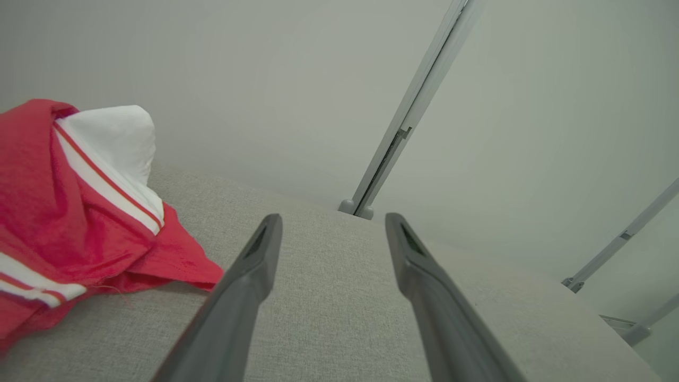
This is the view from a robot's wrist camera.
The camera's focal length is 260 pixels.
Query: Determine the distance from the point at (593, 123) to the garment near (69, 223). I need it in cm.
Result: 112.3 centimeters
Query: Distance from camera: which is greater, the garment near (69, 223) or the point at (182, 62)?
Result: the point at (182, 62)
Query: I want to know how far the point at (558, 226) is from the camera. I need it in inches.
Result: 37.0 inches
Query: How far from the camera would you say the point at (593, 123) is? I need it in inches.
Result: 29.1 inches
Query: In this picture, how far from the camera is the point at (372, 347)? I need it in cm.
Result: 24.3 centimeters
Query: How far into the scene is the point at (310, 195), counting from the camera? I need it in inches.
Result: 30.5 inches
